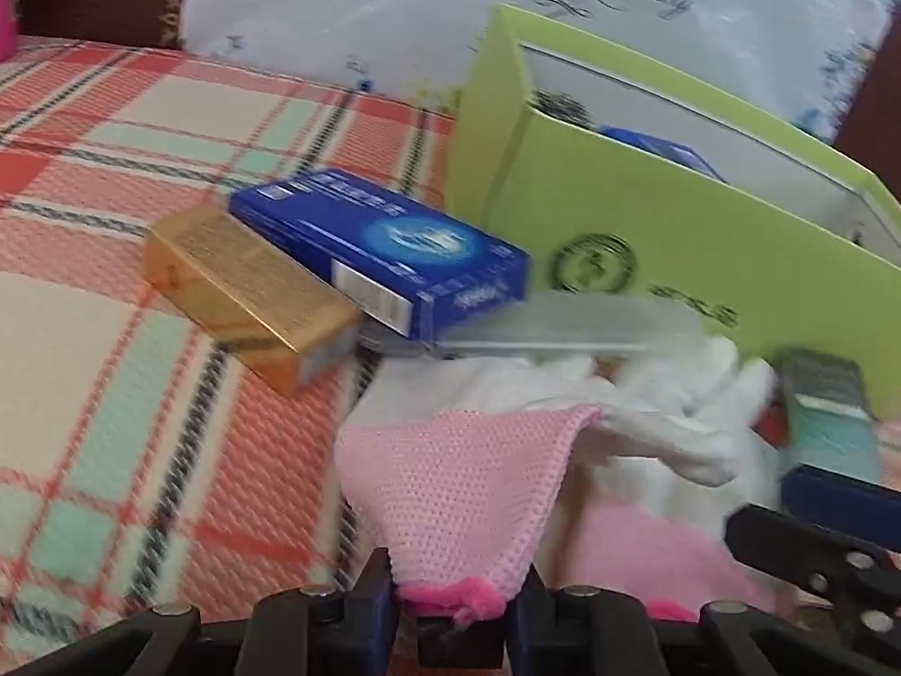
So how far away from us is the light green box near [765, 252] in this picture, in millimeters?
Around 243 millimeters.
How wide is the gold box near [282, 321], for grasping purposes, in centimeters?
Around 3.6 centimeters.
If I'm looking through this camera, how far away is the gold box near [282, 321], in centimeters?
Around 19.7 centimeters.
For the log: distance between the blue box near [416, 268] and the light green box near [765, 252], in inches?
Around 5.6 inches.
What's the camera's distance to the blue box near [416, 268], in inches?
Around 8.4 inches.
